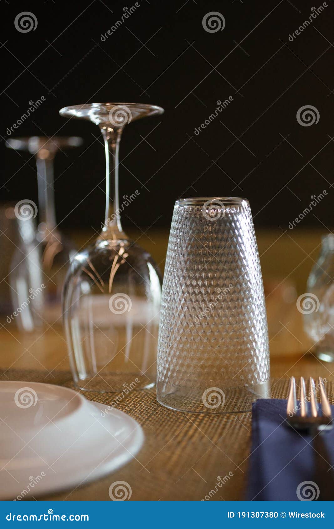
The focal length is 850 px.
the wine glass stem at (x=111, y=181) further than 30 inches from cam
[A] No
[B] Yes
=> A
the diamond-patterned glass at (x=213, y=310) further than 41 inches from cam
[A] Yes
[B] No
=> B
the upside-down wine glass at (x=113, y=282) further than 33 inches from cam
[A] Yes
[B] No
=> B
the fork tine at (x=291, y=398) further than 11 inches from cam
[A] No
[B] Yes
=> B
